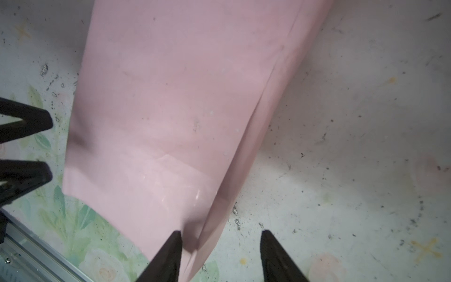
Query: Which direction and how far sideways to align the fingertips with the creased pink-and-lilac paper sheet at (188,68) in metres?
Result: Left 0.018 m.
Query: how much further forward from the fingertips to the creased pink-and-lilac paper sheet
(in metres)
Result: 0.043 m.
